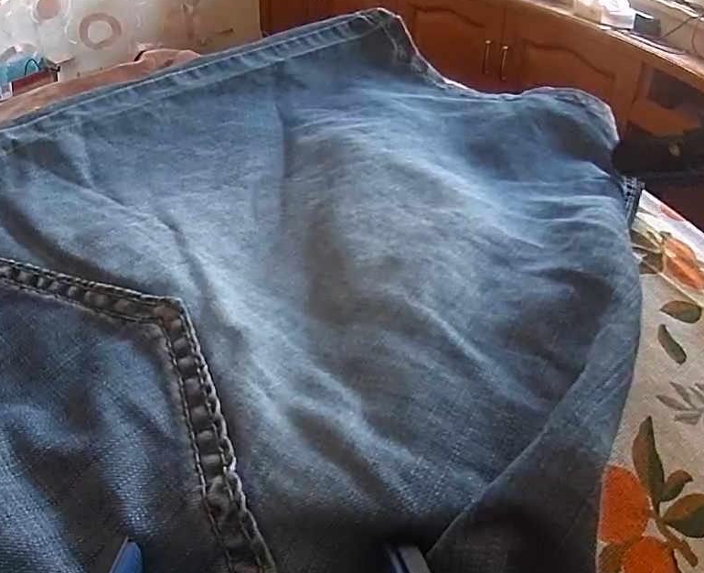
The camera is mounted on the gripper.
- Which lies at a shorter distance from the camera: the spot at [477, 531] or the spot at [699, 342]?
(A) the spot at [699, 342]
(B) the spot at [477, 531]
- (B)
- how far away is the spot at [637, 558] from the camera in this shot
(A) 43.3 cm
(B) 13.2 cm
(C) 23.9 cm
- (B)
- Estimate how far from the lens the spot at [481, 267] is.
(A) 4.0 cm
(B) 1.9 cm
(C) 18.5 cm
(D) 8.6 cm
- (C)
